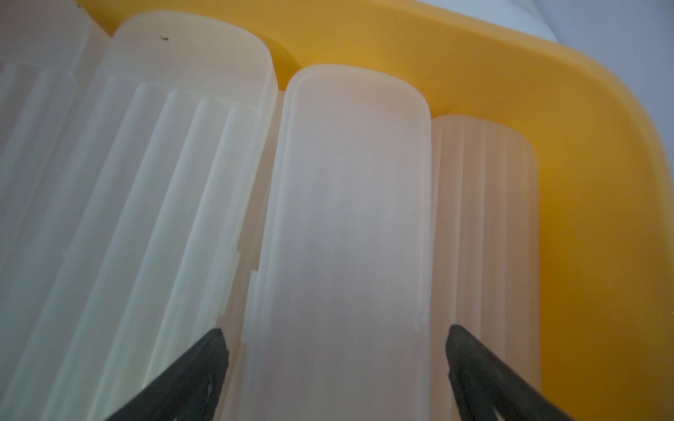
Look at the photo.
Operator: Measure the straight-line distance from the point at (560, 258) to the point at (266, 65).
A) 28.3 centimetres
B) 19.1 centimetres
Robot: B)
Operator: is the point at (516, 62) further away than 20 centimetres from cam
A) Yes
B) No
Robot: B)
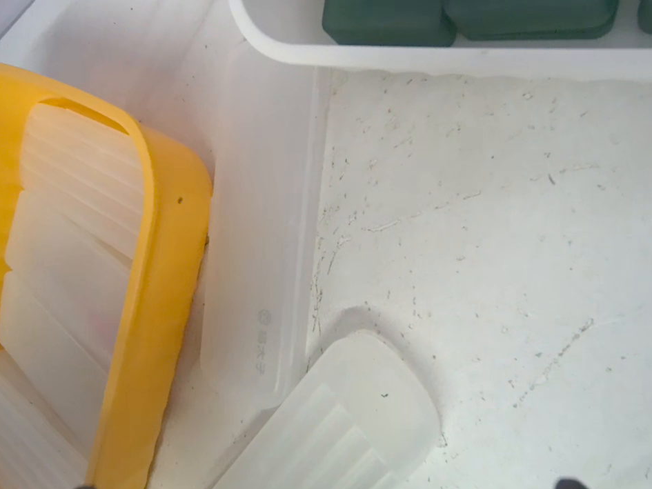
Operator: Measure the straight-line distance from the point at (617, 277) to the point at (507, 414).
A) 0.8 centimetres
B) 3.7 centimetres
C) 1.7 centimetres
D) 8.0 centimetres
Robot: D)
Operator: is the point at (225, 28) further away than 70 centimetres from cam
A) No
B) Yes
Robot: A)
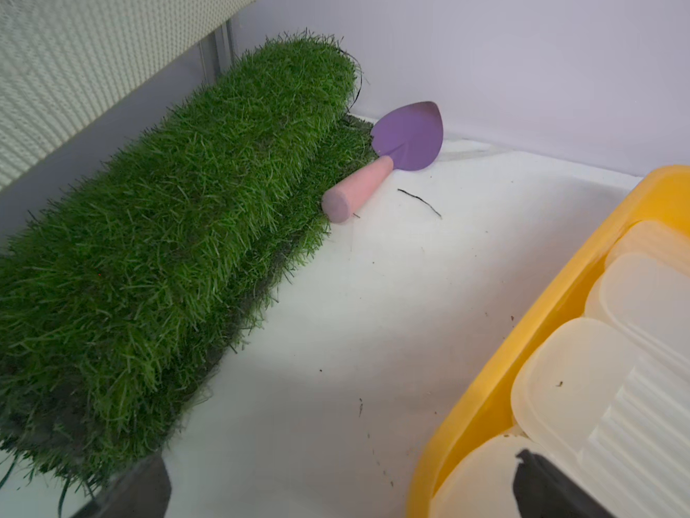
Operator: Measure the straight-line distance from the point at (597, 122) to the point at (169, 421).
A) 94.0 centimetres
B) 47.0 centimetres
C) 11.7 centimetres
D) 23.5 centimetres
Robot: B)
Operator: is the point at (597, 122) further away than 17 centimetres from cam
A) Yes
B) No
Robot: A)
